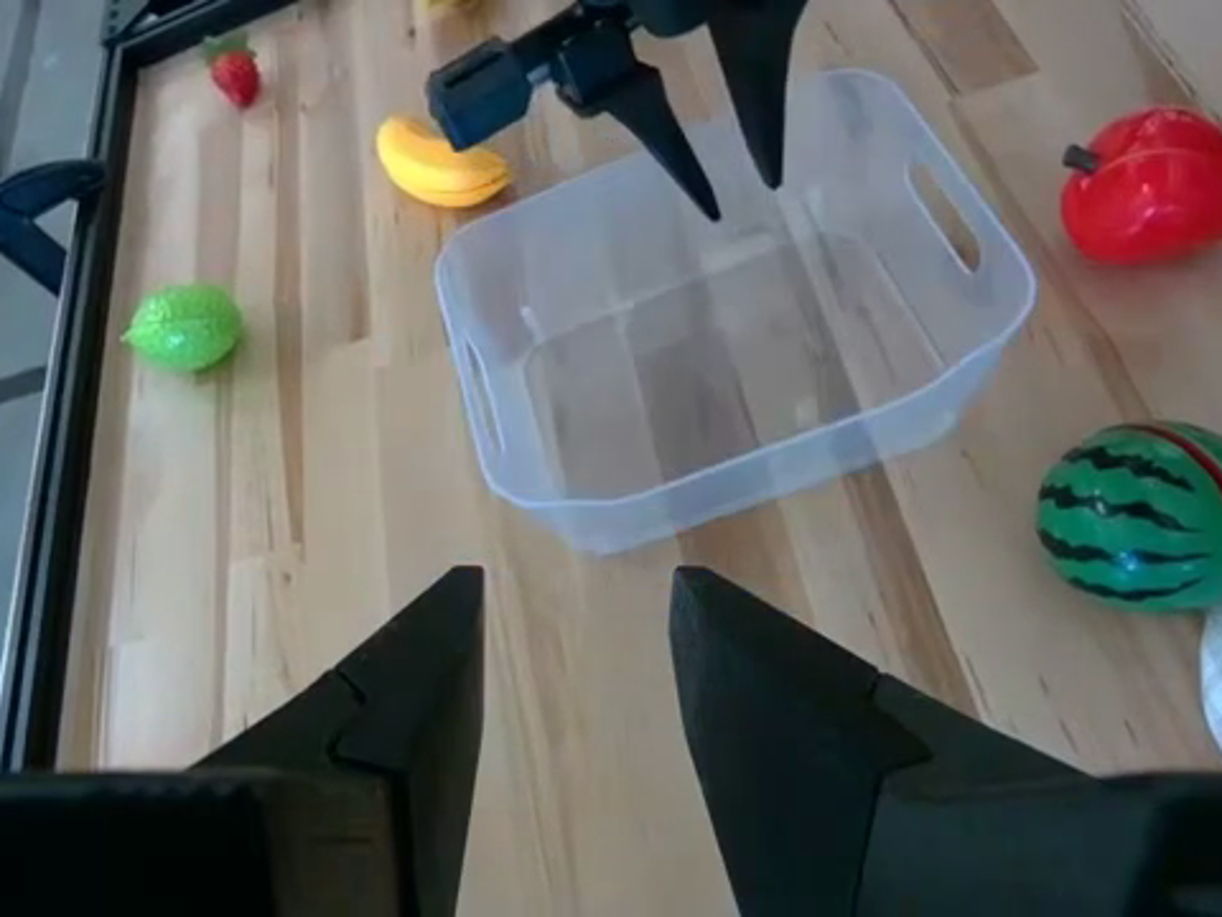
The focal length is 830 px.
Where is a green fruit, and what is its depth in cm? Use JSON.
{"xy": [187, 332], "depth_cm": 44.6}
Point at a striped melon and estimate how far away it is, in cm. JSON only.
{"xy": [1154, 495], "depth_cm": 25.1}
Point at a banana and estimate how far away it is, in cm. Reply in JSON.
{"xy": [451, 179], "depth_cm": 45.7}
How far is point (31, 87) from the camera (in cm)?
257.7
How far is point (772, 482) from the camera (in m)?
0.324
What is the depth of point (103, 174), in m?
0.573
